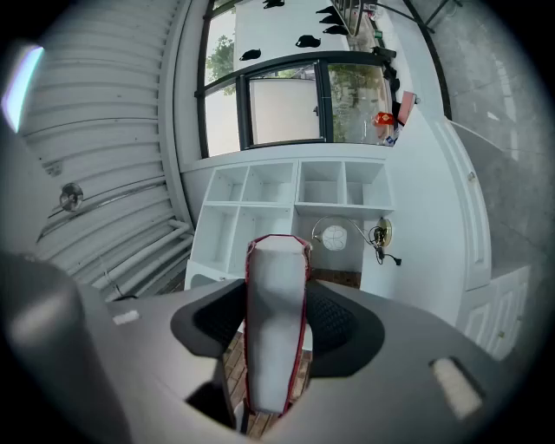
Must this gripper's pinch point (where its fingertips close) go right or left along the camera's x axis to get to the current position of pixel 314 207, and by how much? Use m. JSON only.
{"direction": "right", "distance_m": 0.196}

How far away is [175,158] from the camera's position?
1.316 meters

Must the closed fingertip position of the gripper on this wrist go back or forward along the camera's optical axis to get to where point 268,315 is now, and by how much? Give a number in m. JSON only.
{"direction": "back", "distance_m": 0.020}

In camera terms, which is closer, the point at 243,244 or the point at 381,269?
the point at 381,269

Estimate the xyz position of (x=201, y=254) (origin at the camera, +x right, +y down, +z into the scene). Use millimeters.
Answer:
(-565, 263, 871)

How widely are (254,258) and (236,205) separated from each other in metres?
0.739

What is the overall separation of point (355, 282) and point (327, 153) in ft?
3.720

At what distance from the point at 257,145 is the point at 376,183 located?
1.143 m

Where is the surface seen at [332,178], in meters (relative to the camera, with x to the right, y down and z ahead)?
(0.372, -0.279, 0.839)

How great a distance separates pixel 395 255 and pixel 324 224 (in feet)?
2.097

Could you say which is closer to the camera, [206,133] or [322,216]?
[322,216]

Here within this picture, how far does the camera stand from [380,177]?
0.649 m

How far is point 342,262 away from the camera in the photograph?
118.6 cm

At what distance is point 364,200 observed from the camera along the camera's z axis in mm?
804

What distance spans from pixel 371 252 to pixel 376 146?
0.704 meters

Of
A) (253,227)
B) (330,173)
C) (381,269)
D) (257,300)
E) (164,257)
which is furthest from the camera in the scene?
(164,257)

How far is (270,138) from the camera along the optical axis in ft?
4.426

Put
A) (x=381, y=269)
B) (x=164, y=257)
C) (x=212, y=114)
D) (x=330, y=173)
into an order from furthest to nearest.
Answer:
(x=212, y=114) → (x=164, y=257) → (x=330, y=173) → (x=381, y=269)

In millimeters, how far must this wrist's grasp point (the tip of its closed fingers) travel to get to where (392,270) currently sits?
668

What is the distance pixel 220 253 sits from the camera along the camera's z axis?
99.8 centimetres

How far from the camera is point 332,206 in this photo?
616 mm

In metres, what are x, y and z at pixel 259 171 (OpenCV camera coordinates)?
(-0.130, -0.335, 0.885)

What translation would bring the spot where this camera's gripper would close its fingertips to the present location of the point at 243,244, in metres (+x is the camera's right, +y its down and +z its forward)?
(-0.222, 0.117, 0.727)

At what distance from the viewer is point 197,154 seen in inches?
58.89

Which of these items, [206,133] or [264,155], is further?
[206,133]

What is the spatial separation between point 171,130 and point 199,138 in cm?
38.5

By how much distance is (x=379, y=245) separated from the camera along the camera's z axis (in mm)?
586
